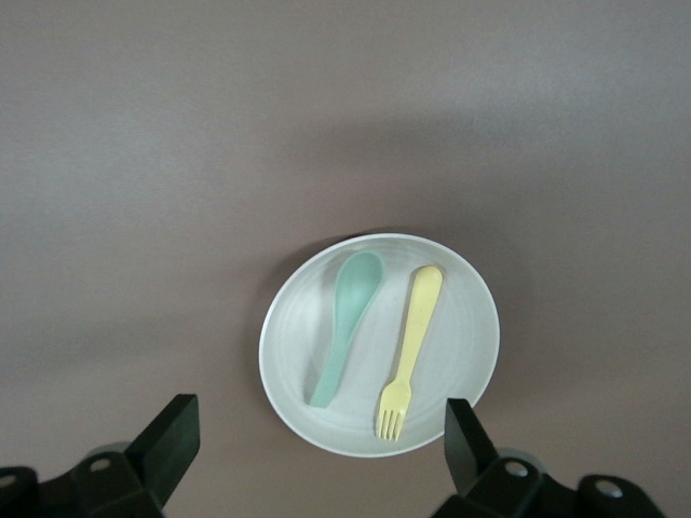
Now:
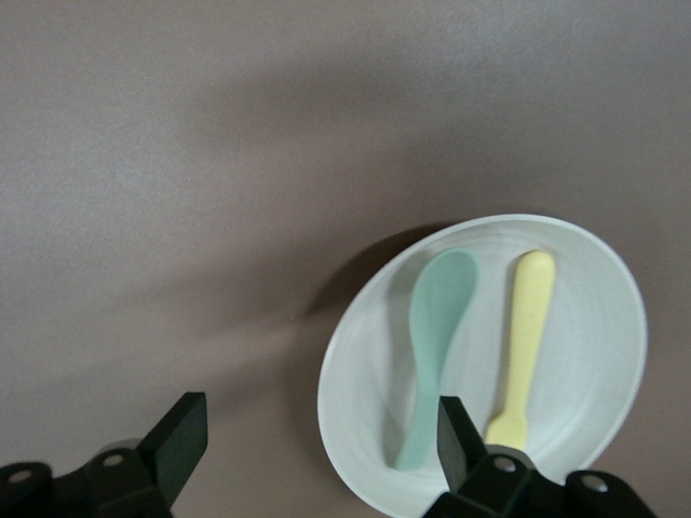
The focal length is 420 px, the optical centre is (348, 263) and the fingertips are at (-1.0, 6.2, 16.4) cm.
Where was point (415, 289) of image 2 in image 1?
[338, 274]
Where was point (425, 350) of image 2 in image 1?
[341, 320]
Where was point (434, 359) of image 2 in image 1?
[346, 327]
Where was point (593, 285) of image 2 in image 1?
[469, 298]
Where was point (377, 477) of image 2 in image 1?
[295, 406]
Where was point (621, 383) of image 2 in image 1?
[482, 374]
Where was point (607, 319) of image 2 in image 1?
[477, 325]
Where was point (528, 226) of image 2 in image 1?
[425, 247]
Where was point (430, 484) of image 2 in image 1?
[333, 422]
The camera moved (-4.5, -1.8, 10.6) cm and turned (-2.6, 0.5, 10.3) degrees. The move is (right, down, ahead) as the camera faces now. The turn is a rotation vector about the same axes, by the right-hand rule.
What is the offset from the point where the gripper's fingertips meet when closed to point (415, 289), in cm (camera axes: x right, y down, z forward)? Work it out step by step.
Same point in image 1: (338, 274)
Lens distortion: small
Corrected for the turn = (338, 274) rotated by (2.6, -0.5, -10.3) degrees = (335, 257)
Disparity in x = 335 - 415 = -80 px
Pixels from centre = 335 - 348 = -13 px
Depth = (focal length * move right - pixels from centre * move ahead) / disparity = (420 * (-4.5) - (-13) * 10.6) / (-80) = (-1890 - (-137.8)) / (-80) = -1752.2 / (-80) = 21.9 cm
Right of the camera = (x - centre x) * depth / focal length = (415 - 348) * 21.9 / 420 = 3.5 cm
Down from the camera = (y - centre y) * depth / focal length = (289 - 263) * 21.9 / 420 = 1.4 cm
Offset = (right, down, depth) - fingertips = (3.5, 1.4, 21.9) - (-1.0, 6.2, 16.4) = (4.5, -4.8, 5.5) cm
Is that point where the fingertips would close? no
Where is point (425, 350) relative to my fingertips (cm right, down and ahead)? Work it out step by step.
Same point in image 1: (341, 320)
Lens distortion: small
Corrected for the turn = (341, 320) rotated by (2.6, -0.5, -10.3) degrees = (346, 301)
Disparity in x = 346 - 425 = -79 px
Pixels from centre = 346 - 348 = -2 px
Depth = (focal length * move right - pixels from centre * move ahead) / disparity = (420 * (-4.5) - (-2) * 10.6) / (-79) = (-1890 - (-21.2)) / (-79) = -1868.8 / (-79) = 23.7 cm
Right of the camera = (x - centre x) * depth / focal length = (425 - 348) * 23.7 / 420 = 4.3 cm
Down from the camera = (y - centre y) * depth / focal length = (350 - 263) * 23.7 / 420 = 4.9 cm
Offset = (right, down, depth) - fingertips = (4.3, 4.9, 23.7) - (-1.0, 6.2, 16.4) = (5.3, -1.3, 7.3) cm
Is that point where the fingertips would close? no
